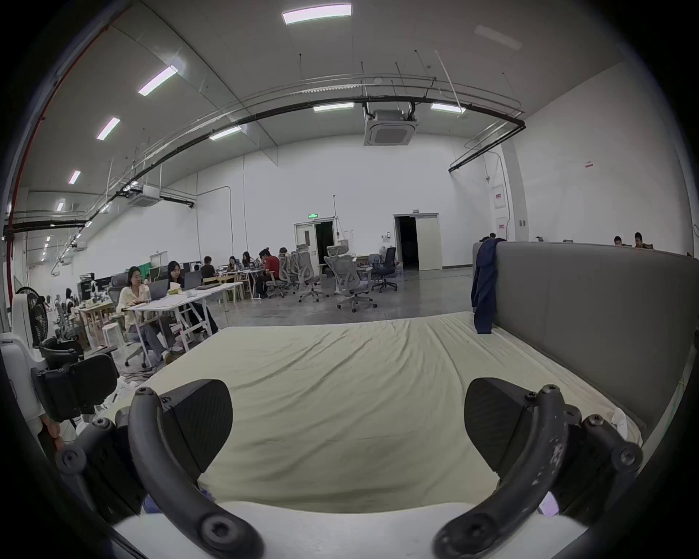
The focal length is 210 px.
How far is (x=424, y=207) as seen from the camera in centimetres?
696.9

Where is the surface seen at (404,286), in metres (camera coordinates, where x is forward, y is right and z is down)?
(4.950, 1.335, 0.174)

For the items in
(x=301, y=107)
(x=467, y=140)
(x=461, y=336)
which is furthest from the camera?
(x=467, y=140)

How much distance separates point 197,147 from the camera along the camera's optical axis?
5024mm

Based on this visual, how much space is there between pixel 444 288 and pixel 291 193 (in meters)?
6.082

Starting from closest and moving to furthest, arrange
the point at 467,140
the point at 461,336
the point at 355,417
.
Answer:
1. the point at 355,417
2. the point at 461,336
3. the point at 467,140

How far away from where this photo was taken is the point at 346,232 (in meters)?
7.194

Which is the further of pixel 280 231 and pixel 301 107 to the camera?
pixel 280 231

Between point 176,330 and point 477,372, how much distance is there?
134.18 inches

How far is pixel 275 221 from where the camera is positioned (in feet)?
23.530

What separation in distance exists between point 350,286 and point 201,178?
8842mm

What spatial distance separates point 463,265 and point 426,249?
1.683 m

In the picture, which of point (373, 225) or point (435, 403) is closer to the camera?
point (435, 403)

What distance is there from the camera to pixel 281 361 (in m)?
0.963

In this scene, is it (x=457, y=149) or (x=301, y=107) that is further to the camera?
(x=457, y=149)

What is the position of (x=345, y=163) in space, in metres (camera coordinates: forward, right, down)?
(6.795, -0.164, -4.232)

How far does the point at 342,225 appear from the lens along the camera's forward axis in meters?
7.164

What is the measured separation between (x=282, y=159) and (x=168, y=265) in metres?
6.369

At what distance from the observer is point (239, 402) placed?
0.635 m

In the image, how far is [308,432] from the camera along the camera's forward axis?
0.511 metres

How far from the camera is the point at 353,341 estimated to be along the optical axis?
114.9 centimetres

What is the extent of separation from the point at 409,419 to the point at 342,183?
7.498 metres

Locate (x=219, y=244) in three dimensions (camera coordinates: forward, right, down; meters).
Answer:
(7.331, -5.334, -1.456)
